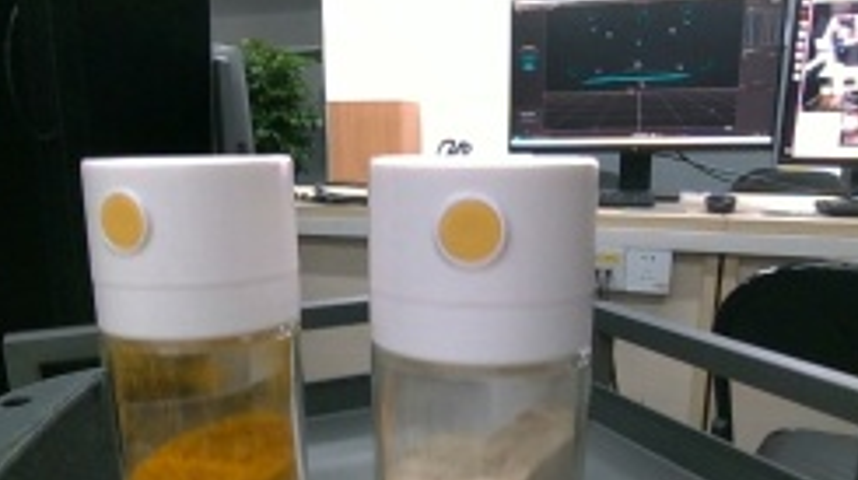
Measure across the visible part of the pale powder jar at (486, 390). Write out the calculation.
Real size ≈ 6.2 cm
Edges: (372, 390), (590, 390)
Size in pixels = 590 − 372 = 218 px
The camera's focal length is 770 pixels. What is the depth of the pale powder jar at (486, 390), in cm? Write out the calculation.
Depth = focal length × real size ÷ size in pixels = 770 × 6.2 ÷ 218 = 21.9 cm
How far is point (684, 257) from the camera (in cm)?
151.7
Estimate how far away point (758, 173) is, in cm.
186.3
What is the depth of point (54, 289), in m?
1.602
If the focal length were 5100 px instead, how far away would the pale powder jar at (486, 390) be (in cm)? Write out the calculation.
Depth = focal length × real size ÷ size in pixels = 5100 × 6.2 ÷ 218 = 145.0 cm
